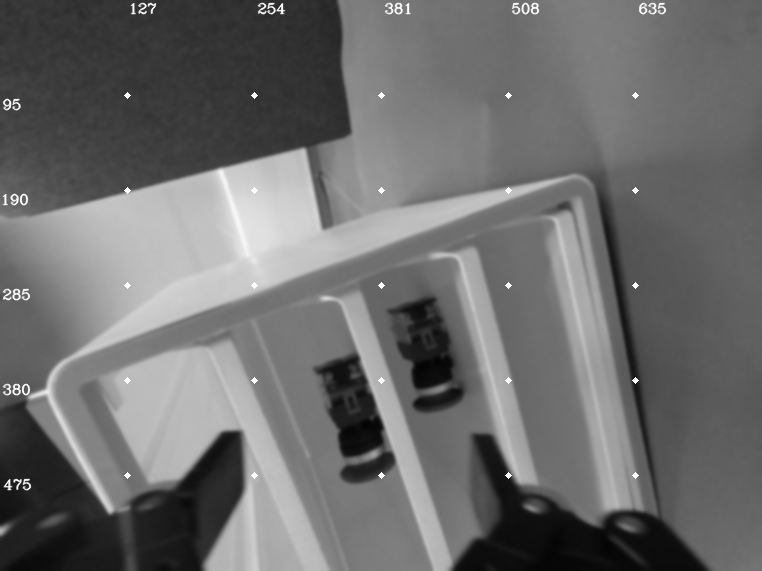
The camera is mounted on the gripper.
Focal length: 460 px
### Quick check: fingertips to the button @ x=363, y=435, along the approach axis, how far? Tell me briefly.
About 130 mm along the axis.

